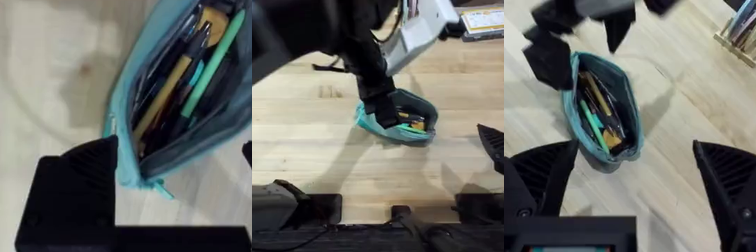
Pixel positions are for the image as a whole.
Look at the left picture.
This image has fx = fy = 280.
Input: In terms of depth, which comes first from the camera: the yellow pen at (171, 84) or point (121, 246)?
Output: Point (121, 246).
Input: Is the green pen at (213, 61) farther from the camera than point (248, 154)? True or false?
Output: True.
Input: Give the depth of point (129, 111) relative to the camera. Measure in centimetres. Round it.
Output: ~27 cm.
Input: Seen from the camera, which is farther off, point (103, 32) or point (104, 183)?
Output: Point (103, 32).
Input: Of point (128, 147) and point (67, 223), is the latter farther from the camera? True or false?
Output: False.
